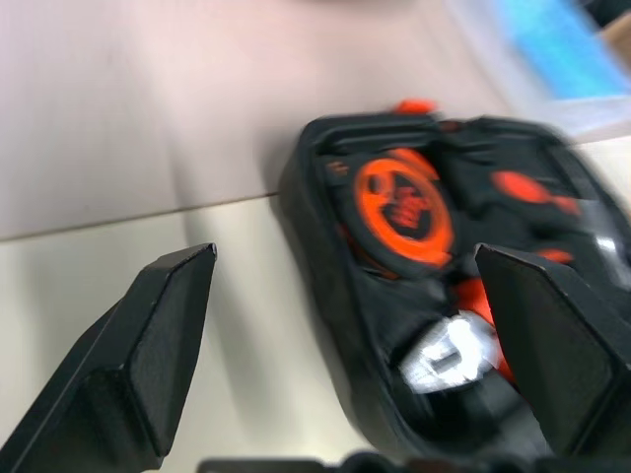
From the camera's point of view, which is nearer: pixel column 455, row 168 or pixel column 36, row 282? Answer in a sentence.
Between pixel column 36, row 282 and pixel column 455, row 168, the nearer to the camera turns out to be pixel column 36, row 282.
Pixel column 335, row 218 is how far from the camera? Answer in a sentence.
The range from the camera to pixel column 335, row 218 is 14.0 centimeters.
Which sits further from the lens, pixel column 139, row 229 or pixel column 231, row 144? Answer in a sentence.
Given pixel column 231, row 144 and pixel column 139, row 229, the farther one from the lens is pixel column 231, row 144.
